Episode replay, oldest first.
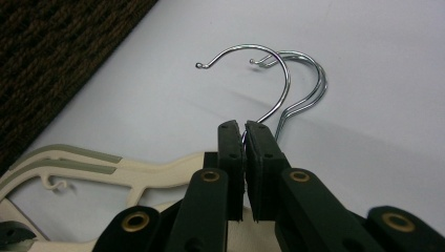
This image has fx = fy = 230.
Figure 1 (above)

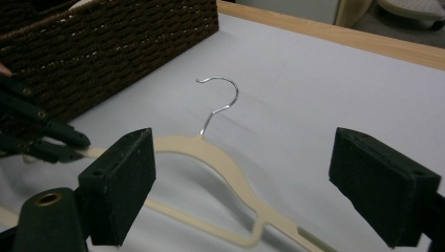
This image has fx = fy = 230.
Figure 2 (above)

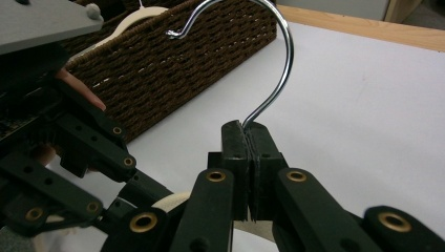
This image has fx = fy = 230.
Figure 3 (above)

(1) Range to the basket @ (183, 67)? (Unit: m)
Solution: 0.30 meters
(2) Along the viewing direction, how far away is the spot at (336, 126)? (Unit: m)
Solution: 0.25 meters
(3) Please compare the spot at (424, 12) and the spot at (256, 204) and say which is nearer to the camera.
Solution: the spot at (256, 204)
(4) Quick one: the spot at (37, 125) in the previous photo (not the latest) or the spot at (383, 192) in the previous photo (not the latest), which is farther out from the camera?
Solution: the spot at (37, 125) in the previous photo (not the latest)
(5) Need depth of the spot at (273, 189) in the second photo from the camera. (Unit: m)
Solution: 0.22 meters
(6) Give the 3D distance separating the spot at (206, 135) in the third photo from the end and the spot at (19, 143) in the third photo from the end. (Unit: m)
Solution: 0.18 meters
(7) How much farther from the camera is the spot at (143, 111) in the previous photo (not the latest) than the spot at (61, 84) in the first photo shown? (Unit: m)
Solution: 0.11 meters
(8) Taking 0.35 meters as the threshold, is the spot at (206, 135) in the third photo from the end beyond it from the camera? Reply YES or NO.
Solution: NO
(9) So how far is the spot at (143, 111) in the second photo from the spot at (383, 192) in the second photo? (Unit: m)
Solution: 0.30 meters
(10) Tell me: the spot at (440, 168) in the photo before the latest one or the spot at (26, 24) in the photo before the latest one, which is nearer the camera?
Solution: the spot at (440, 168) in the photo before the latest one
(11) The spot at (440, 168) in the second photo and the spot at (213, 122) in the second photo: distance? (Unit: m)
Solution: 0.23 meters
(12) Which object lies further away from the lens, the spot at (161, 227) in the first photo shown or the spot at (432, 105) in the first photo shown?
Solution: the spot at (432, 105) in the first photo shown
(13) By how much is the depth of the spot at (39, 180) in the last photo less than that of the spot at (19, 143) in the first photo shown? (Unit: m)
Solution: 0.10 meters
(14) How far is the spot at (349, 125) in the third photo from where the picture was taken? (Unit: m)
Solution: 0.25 meters
